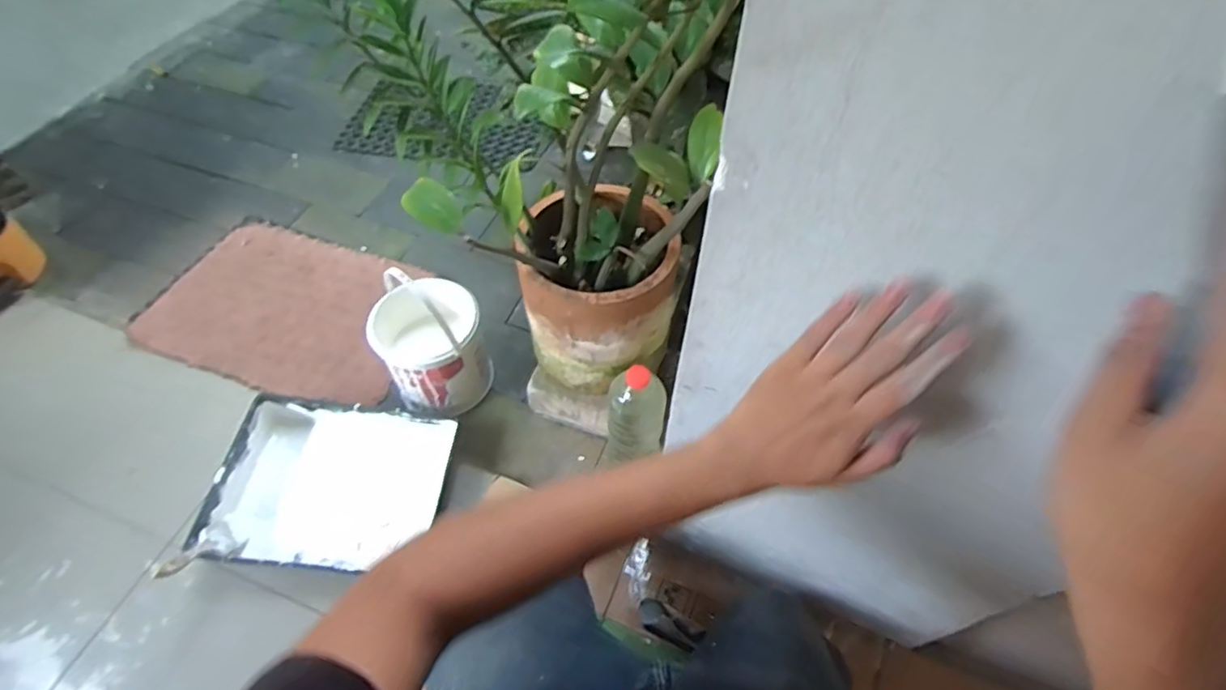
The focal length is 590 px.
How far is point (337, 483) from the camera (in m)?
0.950
